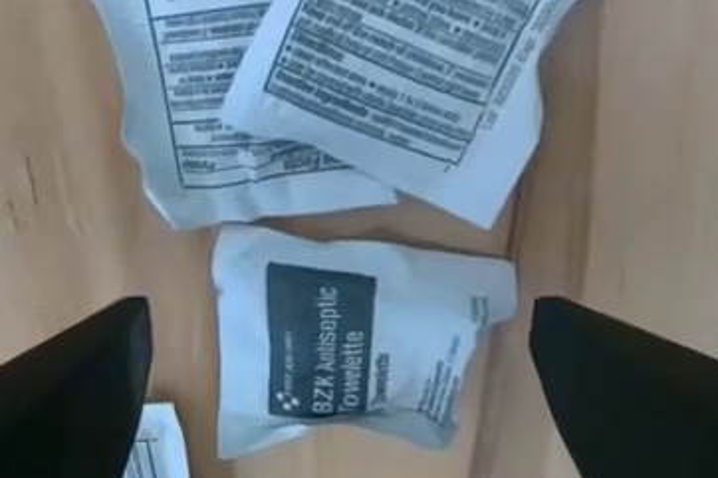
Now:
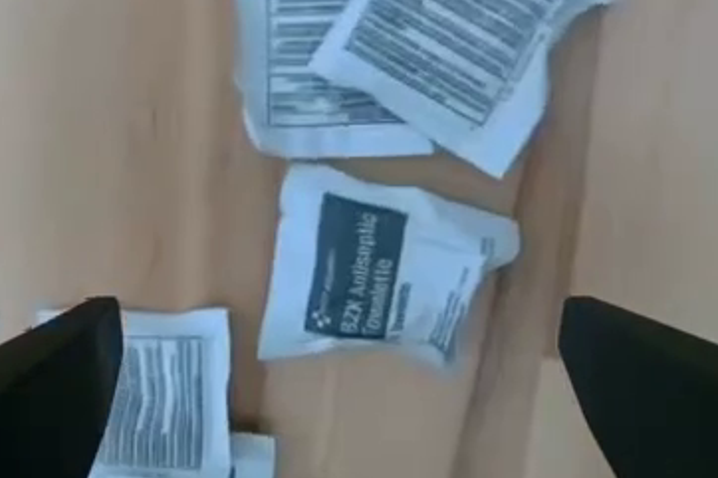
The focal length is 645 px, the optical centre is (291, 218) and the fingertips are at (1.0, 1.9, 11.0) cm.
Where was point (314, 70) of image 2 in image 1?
[229, 121]
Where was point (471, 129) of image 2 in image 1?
[444, 171]
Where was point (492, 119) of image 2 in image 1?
[471, 154]
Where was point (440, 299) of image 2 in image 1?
[427, 369]
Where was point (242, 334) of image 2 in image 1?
[197, 427]
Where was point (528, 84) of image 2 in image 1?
[516, 107]
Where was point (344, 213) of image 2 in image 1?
[295, 286]
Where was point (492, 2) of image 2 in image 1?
[458, 7]
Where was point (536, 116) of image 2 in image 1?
[529, 149]
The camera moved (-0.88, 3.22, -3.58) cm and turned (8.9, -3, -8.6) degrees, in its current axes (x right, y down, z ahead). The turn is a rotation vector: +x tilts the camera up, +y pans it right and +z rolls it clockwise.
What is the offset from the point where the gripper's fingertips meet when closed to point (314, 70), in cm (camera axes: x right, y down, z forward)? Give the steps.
Match in image 1: (229, 121)
Lens distortion: small
Without the rotation = (229, 121) rotated by (-8.9, 3, 8.6) degrees = (271, 216)
Shift in y = 216 - 70 = 146 px
Pixels from centre = 216 - 218 = -2 px
Depth = (focal length * move down - pixels from centre * move ahead) / shift = (645 * 3.22 - (-2) * (-3.58)) / 146 = (2076.9 - 7.16) / 146 = 2069.74 / 146 = 14.2 cm
Right of the camera = (x - centre x) * depth / focal length = (314 - 291) * 14.2 / 645 = 0.5 cm
Down from the camera = (y - centre y) * depth / focal length = (70 - 218) * 14.2 / 645 = -3.3 cm
Offset = (right, down, depth) - fingertips = (0.5, -3.3, 14.2) - (1.0, 1.9, 11.0) = (-0.5, -5.2, 3.2) cm
Between the fingers? no
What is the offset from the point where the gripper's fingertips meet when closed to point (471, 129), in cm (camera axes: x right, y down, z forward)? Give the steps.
Match in image 1: (444, 171)
Lens distortion: small
Without the rotation = (444, 171) rotated by (-8.9, 3, 8.6) degrees = (479, 298)
Shift in y = 298 - 129 = 169 px
Pixels from centre = 298 - 218 = 80 px
Depth = (focal length * move down - pixels from centre * move ahead) / shift = (645 * 3.22 - 80 * (-3.58)) / 169 = (2076.9 - (-286.4)) / 169 = 2363.3 / 169 = 14.0 cm
Right of the camera = (x - centre x) * depth / focal length = (471 - 291) * 14.0 / 645 = 3.9 cm
Down from the camera = (y - centre y) * depth / focal length = (129 - 218) * 14.0 / 645 = -1.9 cm
Offset = (right, down, depth) - fingertips = (3.9, -1.9, 14.0) - (1.0, 1.9, 11.0) = (2.9, -3.8, 3.0) cm
Between the fingers? no
